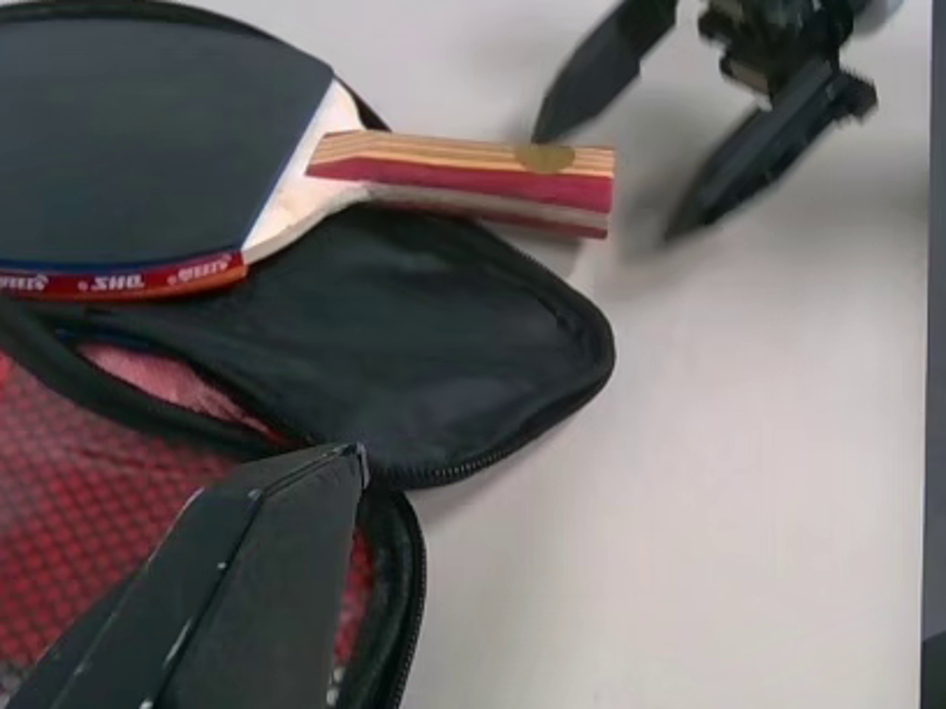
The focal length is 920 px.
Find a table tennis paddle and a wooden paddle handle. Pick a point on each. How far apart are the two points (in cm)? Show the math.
Table tennis paddle: pixel (117, 149), depth ≈ 29.6 cm
Wooden paddle handle: pixel (555, 186), depth ≈ 29.7 cm
Difference across the image ≈ 14.4 cm
Depth difference = 29.7 − 29.6 = 0.1 cm
Distance = √(difference across the image² + depth difference²) = √(14.4² + 0.1²) = 14.4 cm
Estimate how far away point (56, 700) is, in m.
0.059
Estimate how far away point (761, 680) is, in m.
0.225
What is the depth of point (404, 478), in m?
0.224
